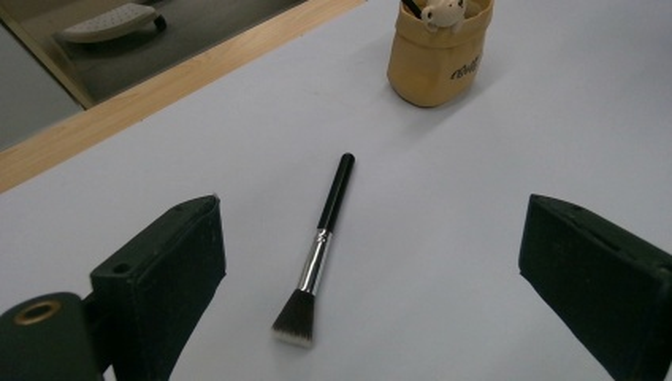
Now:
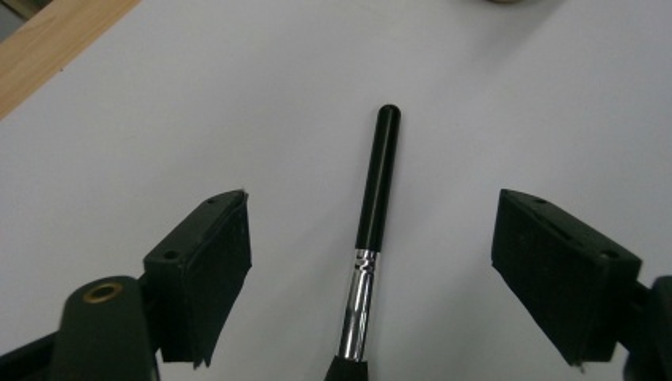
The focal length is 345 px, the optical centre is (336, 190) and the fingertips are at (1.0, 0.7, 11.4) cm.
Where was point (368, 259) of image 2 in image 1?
[324, 235]
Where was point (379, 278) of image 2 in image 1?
[331, 252]
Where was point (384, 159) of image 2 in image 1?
[341, 182]
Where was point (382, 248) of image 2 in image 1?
[335, 234]
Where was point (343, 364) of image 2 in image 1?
[298, 295]
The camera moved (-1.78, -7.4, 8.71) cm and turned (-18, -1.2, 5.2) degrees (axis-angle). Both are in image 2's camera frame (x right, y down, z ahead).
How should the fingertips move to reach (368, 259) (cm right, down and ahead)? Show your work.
Match in image 1: (324, 235)
Lens distortion: small
Corrected for the turn = (324, 235) rotated by (18, 1.2, -5.2) degrees = (330, 126)
Parallax in y = 126 - 259 = -133 px
Pixels from centre = 126 - 190 = -64 px
Depth = (focal length × move down - pixels from centre × move ahead) / parallax = (345 × (-7.4) - (-64) × 8.71) / (-133) = (-2553 - (-557.44)) / (-133) = -1995.56 / (-133) = 15.0 cm
Right of the camera = (x - centre x) × depth / focal length = (368 - 336) × 15.0 / 345 = 1.4 cm
Down from the camera = (y - centre y) × depth / focal length = (259 - 190) × 15.0 / 345 = 3.0 cm
Offset = (right, down, depth) - fingertips = (1.4, 3.0, 15.0) - (1.0, 0.7, 11.4) = (0.4, 2.3, 3.6) cm
Would the fingertips close on that exact spot? no
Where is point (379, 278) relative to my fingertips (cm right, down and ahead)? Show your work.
Match in image 1: (331, 252)
Lens distortion: small
Corrected for the turn = (331, 252) rotated by (18, 1.2, -5.2) degrees = (339, 143)
Parallax in y = 143 - 278 = -135 px
Pixels from centre = 143 - 190 = -47 px
Depth = (focal length × move down - pixels from centre × move ahead) / parallax = (345 × (-7.4) - (-47) × 8.71) / (-135) = (-2553 - (-409.37)) / (-135) = -2143.63 / (-135) = 15.9 cm
Right of the camera = (x - centre x) × depth / focal length = (379 - 336) × 15.9 / 345 = 2.0 cm
Down from the camera = (y - centre y) × depth / focal length = (278 - 190) × 15.9 / 345 = 4.1 cm
Offset = (right, down, depth) - fingertips = (2.0, 4.1, 15.9) - (1.0, 0.7, 11.4) = (1.0, 3.4, 4.5) cm
Would the fingertips close on that exact spot? no
